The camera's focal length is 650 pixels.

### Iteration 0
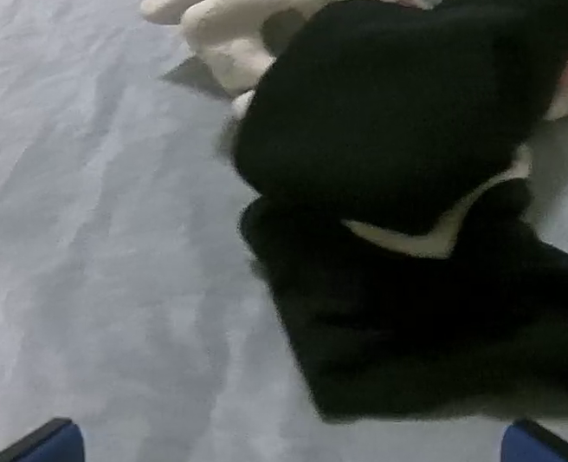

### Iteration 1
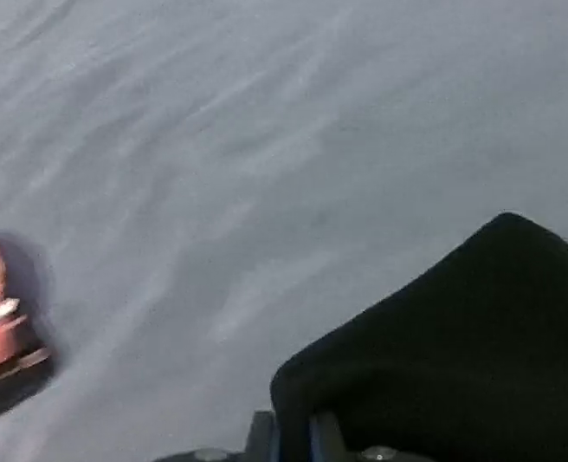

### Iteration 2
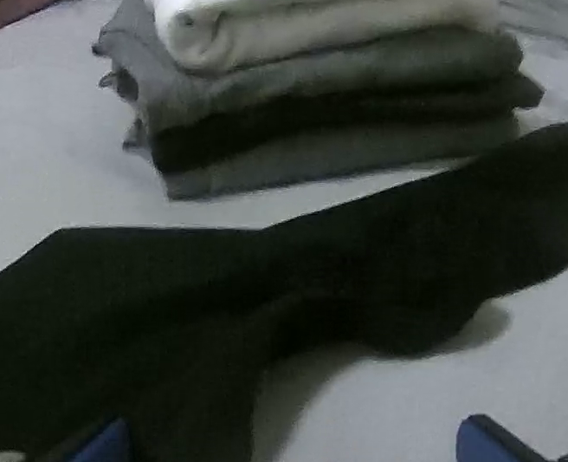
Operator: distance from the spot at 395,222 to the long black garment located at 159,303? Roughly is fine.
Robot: 9 cm
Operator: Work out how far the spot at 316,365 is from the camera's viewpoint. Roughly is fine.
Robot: 20 cm
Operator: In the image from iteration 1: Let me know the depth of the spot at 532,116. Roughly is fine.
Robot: 25 cm
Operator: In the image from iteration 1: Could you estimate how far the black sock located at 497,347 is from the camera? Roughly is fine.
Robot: 17 cm
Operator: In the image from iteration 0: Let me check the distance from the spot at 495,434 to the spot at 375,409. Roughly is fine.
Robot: 4 cm
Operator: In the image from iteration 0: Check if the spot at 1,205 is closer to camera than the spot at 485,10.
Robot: no
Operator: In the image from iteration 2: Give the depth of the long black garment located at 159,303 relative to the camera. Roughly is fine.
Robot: 20 cm
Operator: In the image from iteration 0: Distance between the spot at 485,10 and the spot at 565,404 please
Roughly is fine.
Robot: 13 cm
